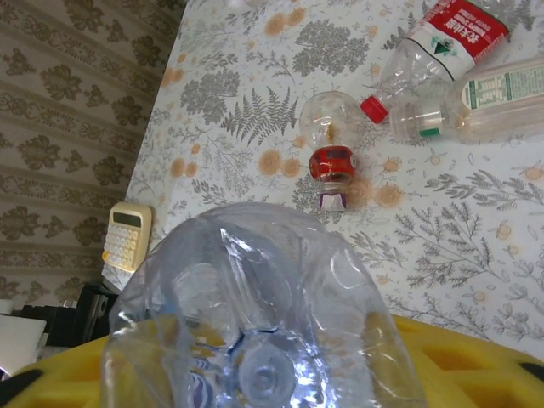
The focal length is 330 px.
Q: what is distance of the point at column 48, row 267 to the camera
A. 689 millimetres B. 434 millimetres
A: A
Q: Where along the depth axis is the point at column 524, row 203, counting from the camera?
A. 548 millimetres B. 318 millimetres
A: B
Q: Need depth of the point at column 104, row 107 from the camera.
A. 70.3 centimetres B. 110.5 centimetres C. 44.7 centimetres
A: A
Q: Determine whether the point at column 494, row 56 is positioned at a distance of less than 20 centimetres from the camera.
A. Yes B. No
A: B
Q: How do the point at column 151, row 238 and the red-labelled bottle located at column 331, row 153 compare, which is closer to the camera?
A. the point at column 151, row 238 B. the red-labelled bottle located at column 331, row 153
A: B
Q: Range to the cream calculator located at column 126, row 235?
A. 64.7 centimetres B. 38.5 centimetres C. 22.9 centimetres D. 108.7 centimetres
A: A
